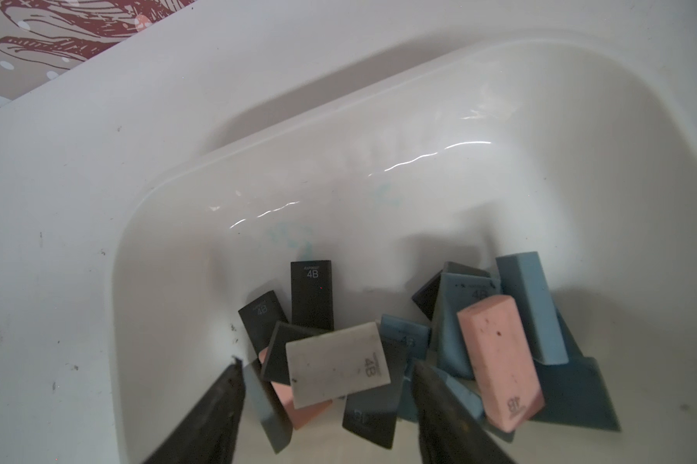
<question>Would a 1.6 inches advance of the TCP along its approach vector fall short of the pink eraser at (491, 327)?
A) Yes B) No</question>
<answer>B</answer>
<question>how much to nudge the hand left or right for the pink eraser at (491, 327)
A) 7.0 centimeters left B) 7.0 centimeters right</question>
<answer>B</answer>
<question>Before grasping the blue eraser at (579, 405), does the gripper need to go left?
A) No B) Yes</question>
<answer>A</answer>
